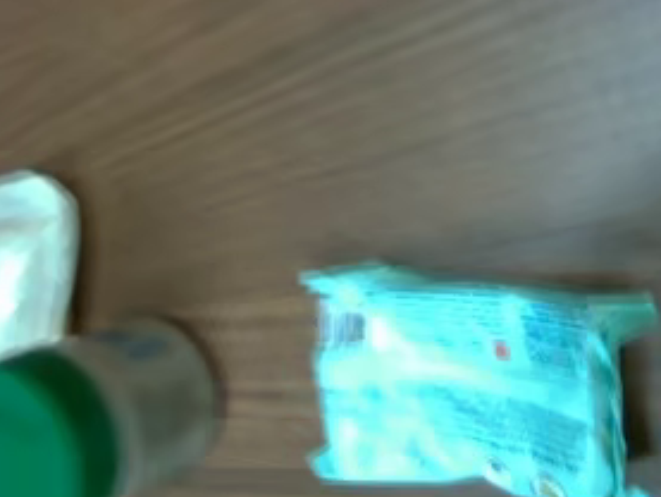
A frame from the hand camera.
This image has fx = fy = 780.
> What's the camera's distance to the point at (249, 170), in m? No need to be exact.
0.31 m
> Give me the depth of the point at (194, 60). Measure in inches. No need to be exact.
12 in
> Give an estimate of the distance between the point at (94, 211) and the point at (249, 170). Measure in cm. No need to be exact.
8 cm
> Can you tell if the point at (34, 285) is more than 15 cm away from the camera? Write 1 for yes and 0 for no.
1
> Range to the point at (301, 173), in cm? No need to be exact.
30 cm
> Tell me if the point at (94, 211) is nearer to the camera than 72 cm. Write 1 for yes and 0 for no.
1
